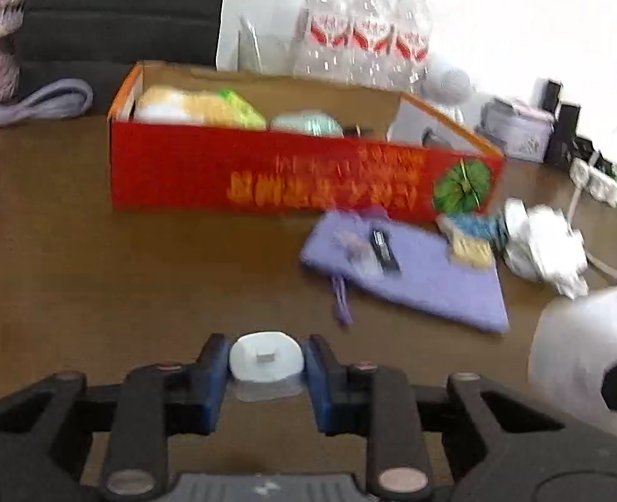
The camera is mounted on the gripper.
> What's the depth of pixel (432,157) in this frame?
About 35.7 centimetres
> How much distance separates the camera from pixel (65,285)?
About 23.9 centimetres
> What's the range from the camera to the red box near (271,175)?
About 33.2 centimetres
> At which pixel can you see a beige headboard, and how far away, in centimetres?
Not in the image
